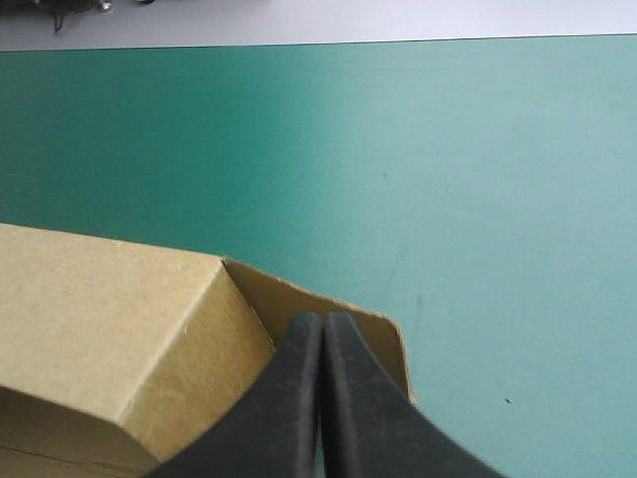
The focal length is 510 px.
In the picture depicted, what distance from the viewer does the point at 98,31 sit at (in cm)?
75.5

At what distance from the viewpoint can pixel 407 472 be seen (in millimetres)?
64

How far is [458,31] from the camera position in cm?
63.0

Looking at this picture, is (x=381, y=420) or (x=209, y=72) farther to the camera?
(x=209, y=72)

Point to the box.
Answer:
[99,313]

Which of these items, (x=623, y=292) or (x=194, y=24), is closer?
(x=623, y=292)

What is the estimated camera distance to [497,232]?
48.1 cm

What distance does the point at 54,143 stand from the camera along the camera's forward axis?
2.093 feet

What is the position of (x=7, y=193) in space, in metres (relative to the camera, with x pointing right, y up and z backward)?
(-0.366, 0.054, -0.605)

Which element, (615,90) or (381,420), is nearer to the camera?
(381,420)

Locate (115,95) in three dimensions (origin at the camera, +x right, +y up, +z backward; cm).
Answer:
(-26.7, 18.8, -66.8)

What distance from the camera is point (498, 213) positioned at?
49.2 centimetres

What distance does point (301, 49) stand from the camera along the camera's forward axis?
0.656 m

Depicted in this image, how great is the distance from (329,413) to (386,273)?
1.267 feet

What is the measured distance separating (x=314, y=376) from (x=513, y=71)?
1.896 ft

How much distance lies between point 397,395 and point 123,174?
570mm

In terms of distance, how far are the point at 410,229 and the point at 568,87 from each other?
0.246 metres

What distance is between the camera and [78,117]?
657 millimetres
